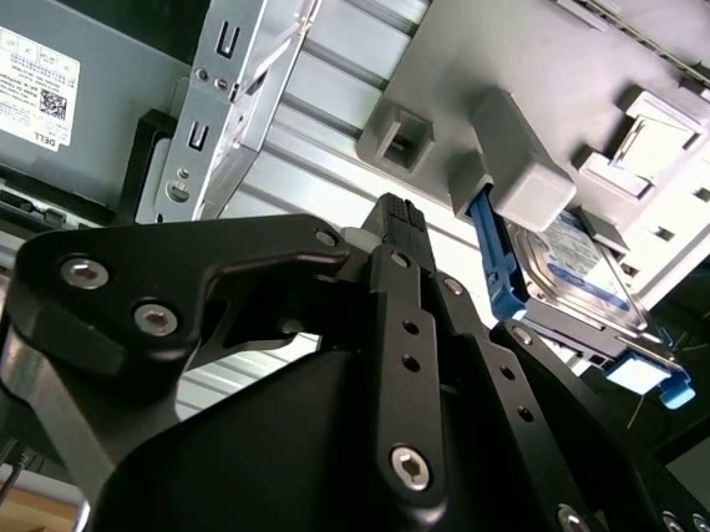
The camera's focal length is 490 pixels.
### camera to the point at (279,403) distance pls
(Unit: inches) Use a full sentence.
The camera sees the point at (279,403) at a depth of 3.0 inches.

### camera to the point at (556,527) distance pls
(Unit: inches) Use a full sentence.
The camera sees the point at (556,527) at a depth of 2.5 inches.

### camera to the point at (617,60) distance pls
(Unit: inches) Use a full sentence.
The camera sees the point at (617,60) at a depth of 12.2 inches.

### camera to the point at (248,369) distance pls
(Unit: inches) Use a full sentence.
The camera sees the point at (248,369) at a depth of 19.8 inches.

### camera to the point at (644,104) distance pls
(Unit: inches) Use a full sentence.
The camera sees the point at (644,104) at a depth of 12.4 inches.

